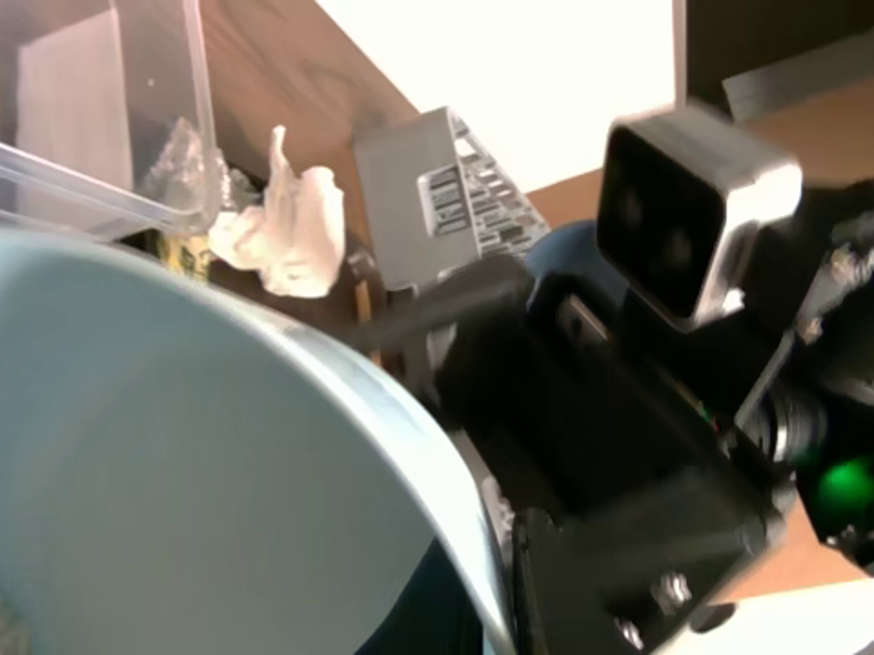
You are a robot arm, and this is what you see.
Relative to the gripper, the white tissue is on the left.
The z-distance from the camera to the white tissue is 0.375 meters.
